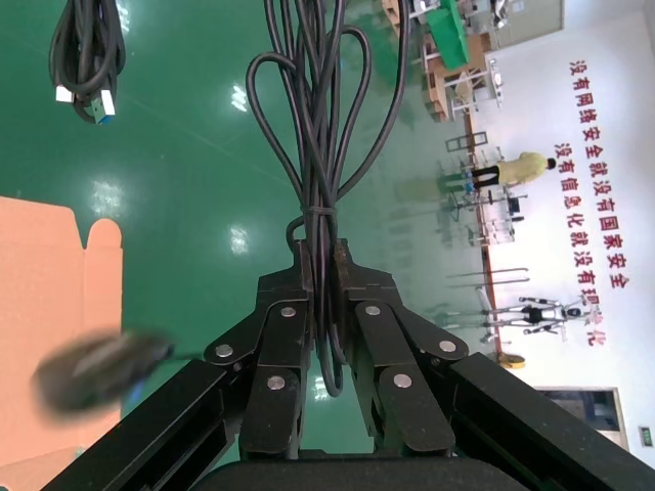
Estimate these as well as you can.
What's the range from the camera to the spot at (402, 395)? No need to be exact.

0.09 m

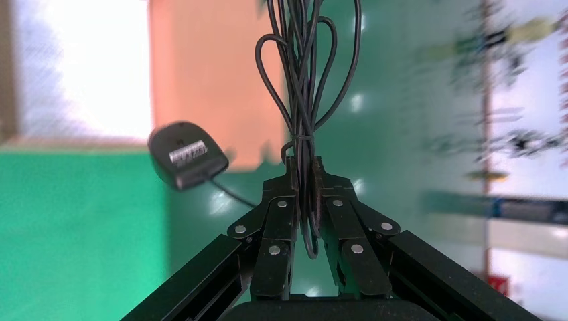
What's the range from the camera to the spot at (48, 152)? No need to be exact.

0.35 m

